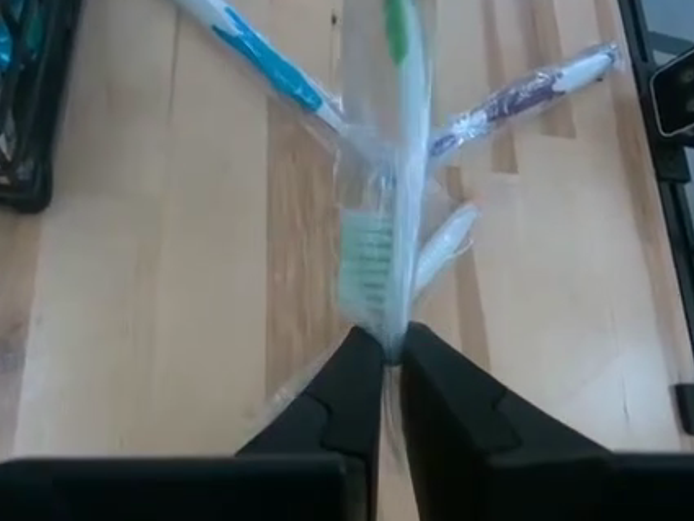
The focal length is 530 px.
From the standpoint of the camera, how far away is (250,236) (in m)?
0.226

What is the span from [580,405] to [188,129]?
0.223 m

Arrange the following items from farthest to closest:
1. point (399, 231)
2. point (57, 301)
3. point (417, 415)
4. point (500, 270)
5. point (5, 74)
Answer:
point (500, 270)
point (57, 301)
point (5, 74)
point (399, 231)
point (417, 415)

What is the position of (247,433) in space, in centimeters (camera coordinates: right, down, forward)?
(-3.8, 6.7, 20.5)

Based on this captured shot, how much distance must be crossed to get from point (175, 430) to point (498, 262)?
0.166 meters

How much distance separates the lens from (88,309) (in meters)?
0.198

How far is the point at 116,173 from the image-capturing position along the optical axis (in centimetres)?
21.4

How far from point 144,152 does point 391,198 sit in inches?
5.82

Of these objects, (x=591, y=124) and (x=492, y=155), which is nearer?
(x=492, y=155)

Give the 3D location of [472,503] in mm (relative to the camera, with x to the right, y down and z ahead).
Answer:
(15, 28, 62)

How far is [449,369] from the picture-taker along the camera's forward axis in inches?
3.26

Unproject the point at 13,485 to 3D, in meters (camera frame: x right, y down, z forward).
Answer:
(-0.022, 0.015, 0.035)

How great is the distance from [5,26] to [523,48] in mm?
261

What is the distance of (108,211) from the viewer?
0.688ft

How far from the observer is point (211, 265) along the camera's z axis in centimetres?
21.7

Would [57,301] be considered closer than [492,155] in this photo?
Yes

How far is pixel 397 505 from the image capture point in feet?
0.707

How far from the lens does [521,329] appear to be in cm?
25.6

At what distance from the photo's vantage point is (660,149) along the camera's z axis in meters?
0.316

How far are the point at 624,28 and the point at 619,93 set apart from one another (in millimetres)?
53

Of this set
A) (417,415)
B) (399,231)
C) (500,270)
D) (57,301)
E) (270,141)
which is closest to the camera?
(417,415)

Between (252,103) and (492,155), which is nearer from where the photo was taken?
(252,103)

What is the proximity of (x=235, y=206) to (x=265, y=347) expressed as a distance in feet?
0.201
